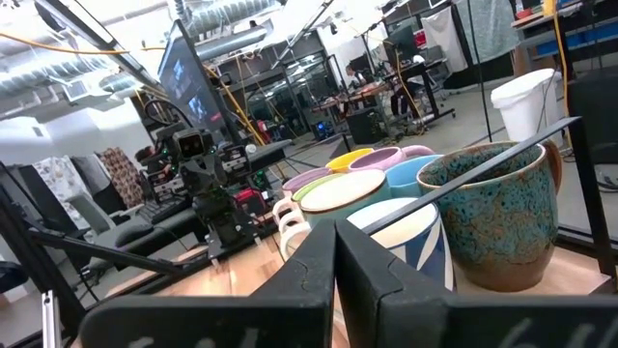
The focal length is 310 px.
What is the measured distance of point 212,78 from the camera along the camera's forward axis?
1.16 meters

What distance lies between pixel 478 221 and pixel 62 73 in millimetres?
4769

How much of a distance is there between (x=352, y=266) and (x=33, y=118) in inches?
209.45

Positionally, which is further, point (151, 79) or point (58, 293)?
point (151, 79)

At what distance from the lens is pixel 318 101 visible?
19.241ft

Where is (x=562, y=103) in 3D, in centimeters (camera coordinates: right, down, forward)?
(196.8, -55.1, 237.0)

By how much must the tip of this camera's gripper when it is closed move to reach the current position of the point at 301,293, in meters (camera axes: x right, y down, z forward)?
(-0.012, 0.004, -0.051)

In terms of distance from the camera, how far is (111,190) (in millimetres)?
3667

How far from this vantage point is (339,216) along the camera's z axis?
0.950 feet

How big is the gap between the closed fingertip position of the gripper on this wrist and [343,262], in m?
0.02

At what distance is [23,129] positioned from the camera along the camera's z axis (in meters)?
3.86

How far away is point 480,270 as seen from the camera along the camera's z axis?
0.865 feet

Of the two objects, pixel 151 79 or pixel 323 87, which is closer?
pixel 151 79

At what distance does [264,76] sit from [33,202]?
3.91m

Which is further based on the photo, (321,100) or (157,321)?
(321,100)

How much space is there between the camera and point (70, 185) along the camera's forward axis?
133.34 inches

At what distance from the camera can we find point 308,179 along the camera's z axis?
1.737 ft

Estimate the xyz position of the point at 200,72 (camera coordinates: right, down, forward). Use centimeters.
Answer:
(-36.3, -35.3, 105.9)

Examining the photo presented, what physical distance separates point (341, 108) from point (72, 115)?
4059 mm

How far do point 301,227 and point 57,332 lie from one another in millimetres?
618

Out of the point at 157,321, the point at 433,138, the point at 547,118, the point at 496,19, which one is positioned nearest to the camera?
the point at 157,321

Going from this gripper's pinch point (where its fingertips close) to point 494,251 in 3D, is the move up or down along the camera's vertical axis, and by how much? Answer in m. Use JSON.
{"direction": "down", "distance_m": 0.043}

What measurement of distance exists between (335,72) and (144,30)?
3.20 m

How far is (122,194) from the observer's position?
3.73m

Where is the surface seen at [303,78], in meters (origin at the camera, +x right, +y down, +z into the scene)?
(-0.060, -1.803, 5.808)

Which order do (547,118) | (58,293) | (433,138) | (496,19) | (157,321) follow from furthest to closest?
(496,19), (433,138), (547,118), (58,293), (157,321)

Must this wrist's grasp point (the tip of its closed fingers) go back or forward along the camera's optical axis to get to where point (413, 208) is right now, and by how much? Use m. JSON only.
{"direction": "forward", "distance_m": 0.083}
